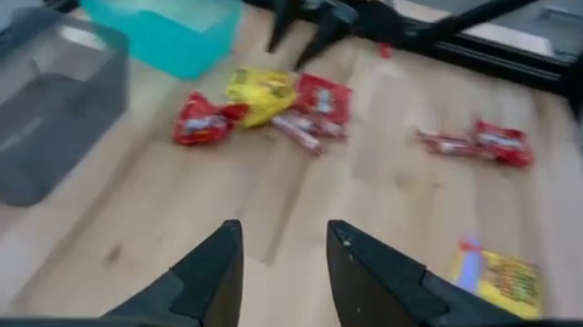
Which way would a fan aimed from the yellow packet seen at x=508, y=277 at the red candy packet seen at x=205, y=123 push the air, right or left as seen by the camera? left
If the gripper drifted off the red candy packet seen at x=205, y=123 and ended up over the yellow packet seen at x=508, y=277, which way did it drift, right or left? right
A graduated filter darkens the photo progressively toward its bottom edge. Which of the yellow packet seen at x=508, y=277 or the red candy packet seen at x=205, y=123 gets darkened more? the yellow packet
